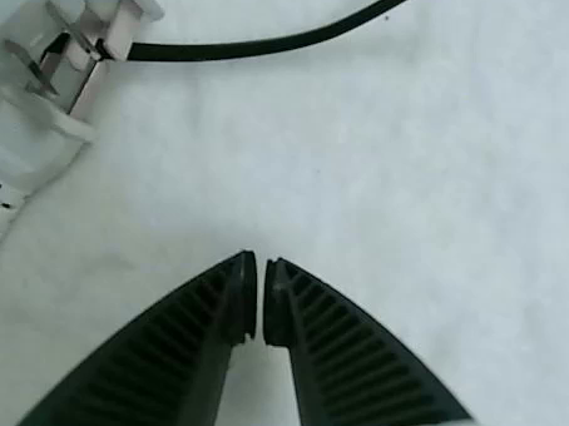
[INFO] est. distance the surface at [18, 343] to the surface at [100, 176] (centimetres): 5
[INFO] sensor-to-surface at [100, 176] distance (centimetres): 14
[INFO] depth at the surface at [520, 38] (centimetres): 14
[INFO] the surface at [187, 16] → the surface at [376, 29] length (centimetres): 5
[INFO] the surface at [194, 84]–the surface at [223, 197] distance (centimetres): 3
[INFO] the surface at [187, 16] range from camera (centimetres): 14
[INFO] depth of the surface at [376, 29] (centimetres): 14
